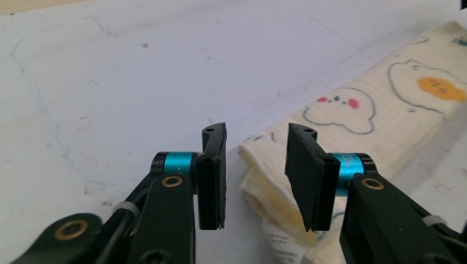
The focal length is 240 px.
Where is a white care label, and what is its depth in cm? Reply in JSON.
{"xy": [289, 250], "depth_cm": 12.0}
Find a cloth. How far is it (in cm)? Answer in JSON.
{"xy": [378, 118], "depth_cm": 16.8}
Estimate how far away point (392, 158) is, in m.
0.150
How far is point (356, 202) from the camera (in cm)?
6.6
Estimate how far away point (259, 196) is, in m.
0.133
